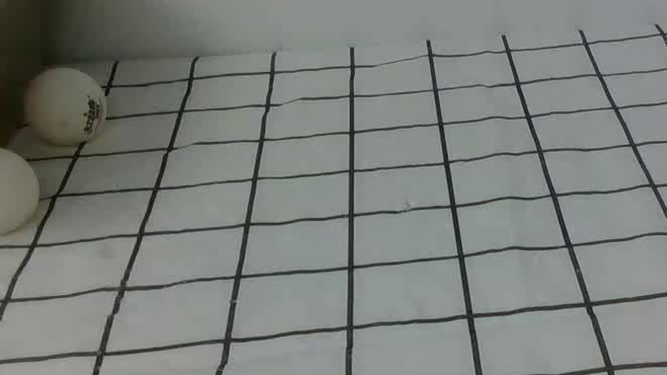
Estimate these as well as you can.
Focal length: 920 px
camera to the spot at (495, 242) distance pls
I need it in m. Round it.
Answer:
It's roughly 0.40 metres from the lens.
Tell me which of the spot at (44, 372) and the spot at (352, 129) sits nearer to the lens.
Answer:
The nearer one is the spot at (44, 372).
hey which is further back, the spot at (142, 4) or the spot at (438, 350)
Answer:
The spot at (142, 4) is the farther one.
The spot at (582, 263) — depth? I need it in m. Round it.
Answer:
Close to 0.38 metres.
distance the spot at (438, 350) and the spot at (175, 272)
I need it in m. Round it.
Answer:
They're about 0.13 metres apart.
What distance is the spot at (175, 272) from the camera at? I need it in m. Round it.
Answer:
0.41 metres or so.
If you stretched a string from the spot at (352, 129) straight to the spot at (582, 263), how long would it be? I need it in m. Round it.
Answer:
Roughly 0.17 metres.
